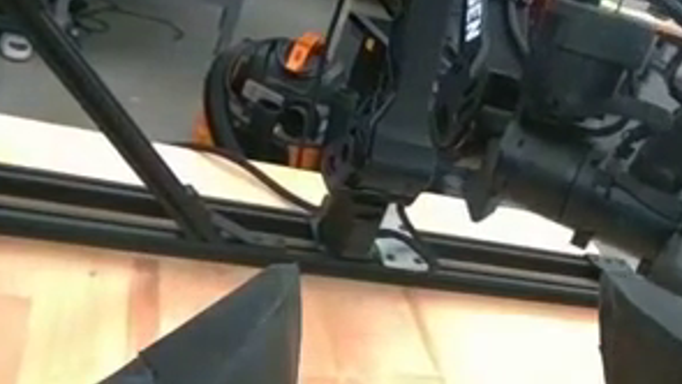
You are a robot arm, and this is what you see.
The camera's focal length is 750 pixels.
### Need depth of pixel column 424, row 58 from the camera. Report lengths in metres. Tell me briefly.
I'd estimate 0.62 m.

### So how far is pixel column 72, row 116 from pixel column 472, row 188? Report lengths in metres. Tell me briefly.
I get 2.15 m.

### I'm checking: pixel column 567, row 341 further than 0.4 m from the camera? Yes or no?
yes

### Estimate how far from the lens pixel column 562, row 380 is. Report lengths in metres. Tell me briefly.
It's roughly 0.70 m from the lens.

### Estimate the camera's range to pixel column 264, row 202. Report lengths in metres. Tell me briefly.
About 0.77 m.

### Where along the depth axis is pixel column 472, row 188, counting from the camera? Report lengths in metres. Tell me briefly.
It's 0.49 m away.

